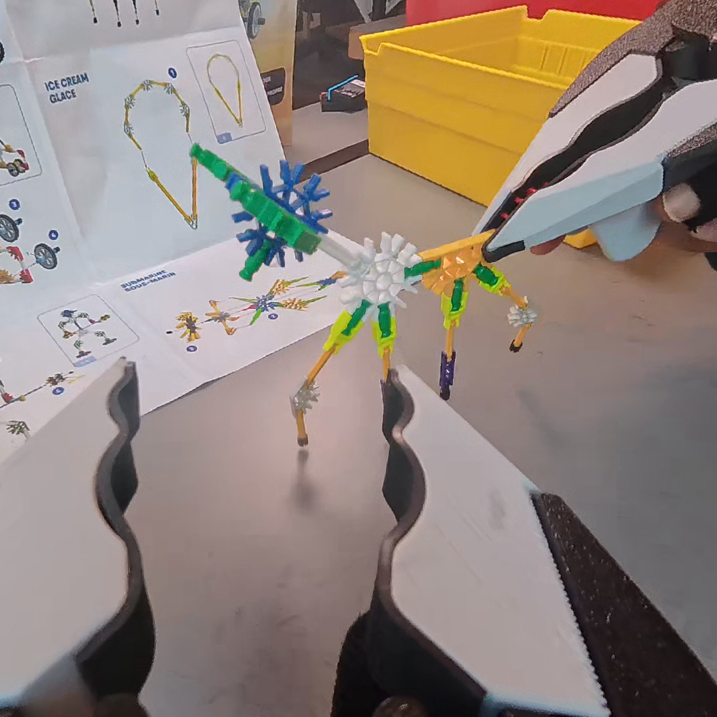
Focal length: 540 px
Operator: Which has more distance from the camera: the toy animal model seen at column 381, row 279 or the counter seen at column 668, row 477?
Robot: The counter
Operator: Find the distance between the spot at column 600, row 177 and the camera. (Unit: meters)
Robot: 0.24 m
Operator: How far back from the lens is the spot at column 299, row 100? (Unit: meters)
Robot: 0.84 m
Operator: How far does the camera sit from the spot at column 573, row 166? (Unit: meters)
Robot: 0.25 m
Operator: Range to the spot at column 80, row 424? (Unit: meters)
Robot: 0.10 m
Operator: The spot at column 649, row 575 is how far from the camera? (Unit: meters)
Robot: 0.23 m
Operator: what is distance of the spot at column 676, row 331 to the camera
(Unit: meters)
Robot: 0.37 m
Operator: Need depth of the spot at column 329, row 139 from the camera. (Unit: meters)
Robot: 0.65 m
